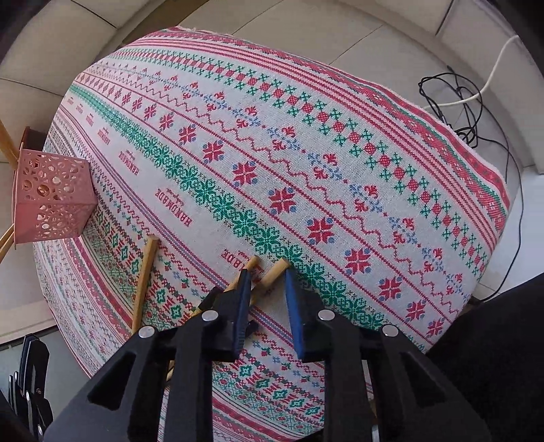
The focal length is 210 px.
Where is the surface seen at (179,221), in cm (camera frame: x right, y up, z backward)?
(-6.5, 0.3, -14.2)

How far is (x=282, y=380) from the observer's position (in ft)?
0.424

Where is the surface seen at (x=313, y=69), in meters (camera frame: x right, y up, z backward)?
(0.032, 0.110, -0.116)

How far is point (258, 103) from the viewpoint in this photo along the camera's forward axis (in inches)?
4.86

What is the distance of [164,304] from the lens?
15.0cm

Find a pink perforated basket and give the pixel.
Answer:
(51, 201)

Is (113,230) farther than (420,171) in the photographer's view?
Yes

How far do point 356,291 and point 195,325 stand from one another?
0.093 m

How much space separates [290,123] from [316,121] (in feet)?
0.052

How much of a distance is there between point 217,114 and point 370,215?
12.1cm

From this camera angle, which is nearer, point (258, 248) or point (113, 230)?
point (258, 248)

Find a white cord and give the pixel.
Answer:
(456, 102)

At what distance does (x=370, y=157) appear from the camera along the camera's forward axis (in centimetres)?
10.9

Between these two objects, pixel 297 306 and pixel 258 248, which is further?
pixel 258 248

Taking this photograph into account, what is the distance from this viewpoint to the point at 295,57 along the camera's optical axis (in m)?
0.125

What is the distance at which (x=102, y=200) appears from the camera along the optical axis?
16.7cm

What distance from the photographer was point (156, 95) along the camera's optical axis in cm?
14.6

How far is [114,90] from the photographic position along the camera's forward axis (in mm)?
165

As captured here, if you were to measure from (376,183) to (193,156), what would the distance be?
0.401 feet
